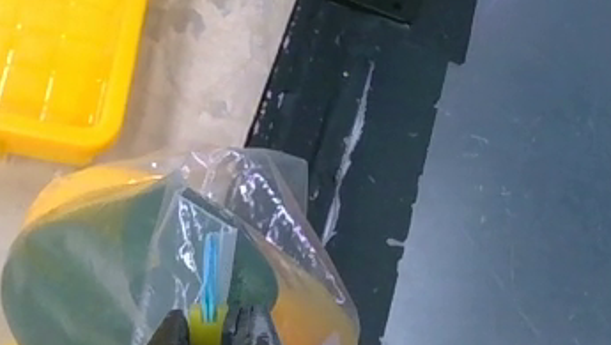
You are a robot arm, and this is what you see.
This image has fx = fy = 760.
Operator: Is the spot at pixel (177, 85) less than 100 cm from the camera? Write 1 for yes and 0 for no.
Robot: 1
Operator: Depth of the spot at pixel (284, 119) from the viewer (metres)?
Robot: 0.485 m
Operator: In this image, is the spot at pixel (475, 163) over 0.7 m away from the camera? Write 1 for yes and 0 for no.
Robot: 0
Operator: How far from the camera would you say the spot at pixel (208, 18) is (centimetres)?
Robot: 50.3 cm
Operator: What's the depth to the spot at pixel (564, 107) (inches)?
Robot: 21.5 in
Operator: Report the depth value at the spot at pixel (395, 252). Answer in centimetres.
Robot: 46.7 cm
